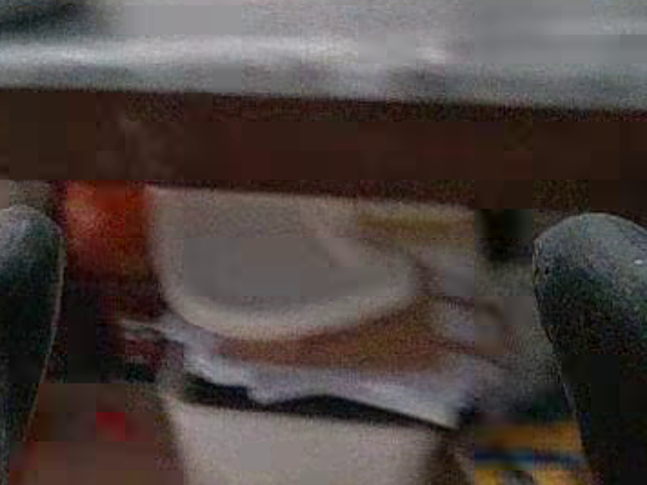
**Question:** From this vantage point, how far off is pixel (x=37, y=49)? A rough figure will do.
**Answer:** About 35 cm

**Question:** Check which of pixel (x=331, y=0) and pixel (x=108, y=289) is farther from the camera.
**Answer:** Pixel (x=108, y=289)

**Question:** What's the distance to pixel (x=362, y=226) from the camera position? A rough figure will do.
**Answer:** About 97 cm

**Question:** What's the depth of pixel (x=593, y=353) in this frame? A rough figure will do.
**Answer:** About 9 cm

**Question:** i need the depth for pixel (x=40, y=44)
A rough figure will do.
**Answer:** About 36 cm

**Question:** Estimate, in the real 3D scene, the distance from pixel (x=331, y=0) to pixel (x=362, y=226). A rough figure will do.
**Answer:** About 57 cm

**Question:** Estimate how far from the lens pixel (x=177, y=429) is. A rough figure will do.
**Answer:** About 83 cm

